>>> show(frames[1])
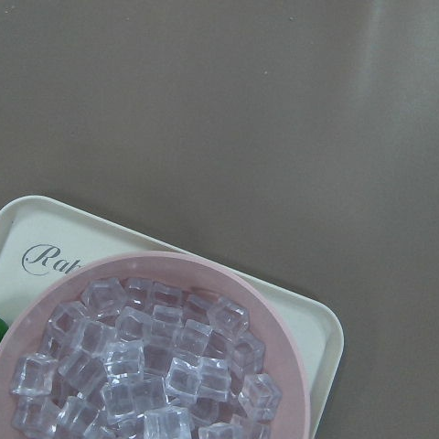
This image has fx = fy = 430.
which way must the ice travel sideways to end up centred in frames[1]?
right

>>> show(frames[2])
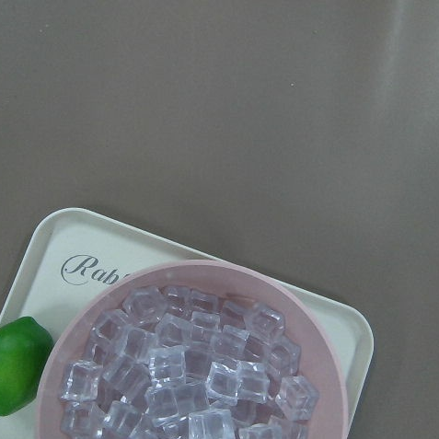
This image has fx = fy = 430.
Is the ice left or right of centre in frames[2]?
right

